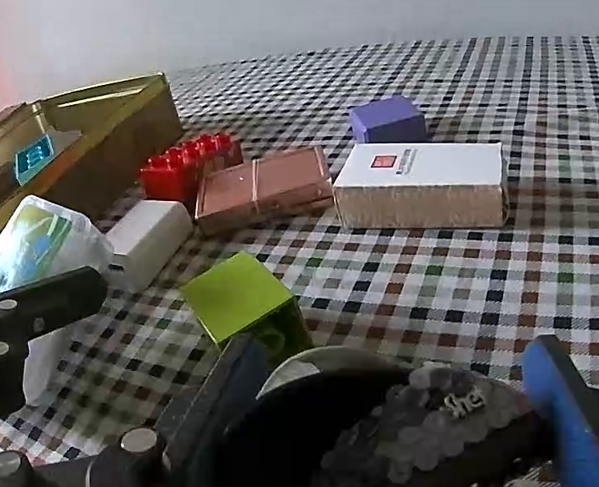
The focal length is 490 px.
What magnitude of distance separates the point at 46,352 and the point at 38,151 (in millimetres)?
203

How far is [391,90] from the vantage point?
1.171 ft

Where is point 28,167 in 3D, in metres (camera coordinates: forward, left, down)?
(0.299, 0.189, -0.048)

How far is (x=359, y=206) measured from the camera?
0.725ft

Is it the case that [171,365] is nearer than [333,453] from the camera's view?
No

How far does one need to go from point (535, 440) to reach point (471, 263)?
11.7cm

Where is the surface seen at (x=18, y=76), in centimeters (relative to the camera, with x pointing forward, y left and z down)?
(70.6, 49.3, -26.7)

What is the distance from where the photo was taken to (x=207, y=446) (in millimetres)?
84

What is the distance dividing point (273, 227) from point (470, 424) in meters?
0.176

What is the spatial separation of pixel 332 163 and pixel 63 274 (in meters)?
0.173

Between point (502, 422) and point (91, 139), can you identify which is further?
point (91, 139)

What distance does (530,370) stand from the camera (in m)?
0.103

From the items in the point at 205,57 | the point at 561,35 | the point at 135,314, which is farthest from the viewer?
the point at 205,57

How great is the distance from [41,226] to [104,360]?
0.064 meters

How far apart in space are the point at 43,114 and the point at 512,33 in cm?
48.2

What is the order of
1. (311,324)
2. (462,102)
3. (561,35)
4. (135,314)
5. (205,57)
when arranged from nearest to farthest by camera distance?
1. (311,324)
2. (135,314)
3. (462,102)
4. (561,35)
5. (205,57)

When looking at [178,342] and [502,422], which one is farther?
[178,342]

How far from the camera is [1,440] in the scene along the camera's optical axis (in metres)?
0.176

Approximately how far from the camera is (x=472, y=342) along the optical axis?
162mm

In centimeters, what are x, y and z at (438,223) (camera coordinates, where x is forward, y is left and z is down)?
(21.2, -6.2, -0.9)

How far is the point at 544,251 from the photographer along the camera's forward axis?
0.185m

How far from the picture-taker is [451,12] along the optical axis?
0.423 m

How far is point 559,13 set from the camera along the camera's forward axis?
38.2 cm
